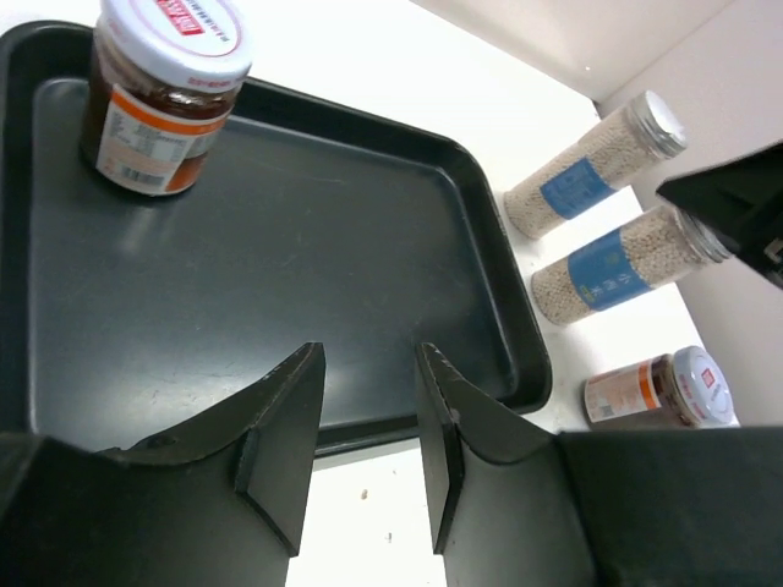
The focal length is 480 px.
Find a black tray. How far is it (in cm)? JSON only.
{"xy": [340, 226], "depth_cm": 33.1}
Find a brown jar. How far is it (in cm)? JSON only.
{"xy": [169, 66], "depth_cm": 18.5}
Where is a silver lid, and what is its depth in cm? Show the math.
Pixel: (651, 115)
Opposite edges: (638, 96), (678, 153)
Span in the image = sqrt((678 - 638)**2 + (153 - 96)**2) = 70 px
True span ~ 5.4 cm
Distance from the camera = focal length * true span / span in the image = 480 * 5.4 / 70 = 37.0 cm
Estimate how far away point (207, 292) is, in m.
0.256
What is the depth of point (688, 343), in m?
0.600
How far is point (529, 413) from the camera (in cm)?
34.1
